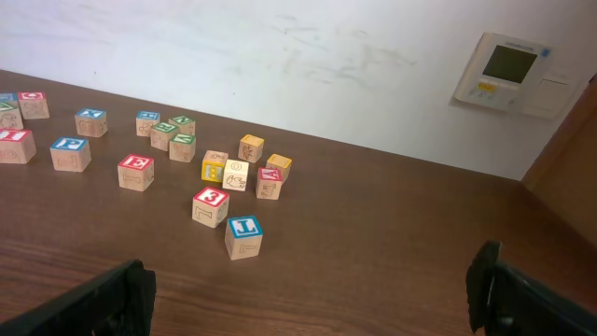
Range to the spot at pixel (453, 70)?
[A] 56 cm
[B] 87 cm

[A] 56 cm

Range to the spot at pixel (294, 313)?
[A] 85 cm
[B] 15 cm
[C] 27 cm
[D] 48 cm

[C] 27 cm

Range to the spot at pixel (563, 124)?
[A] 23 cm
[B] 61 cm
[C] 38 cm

[B] 61 cm

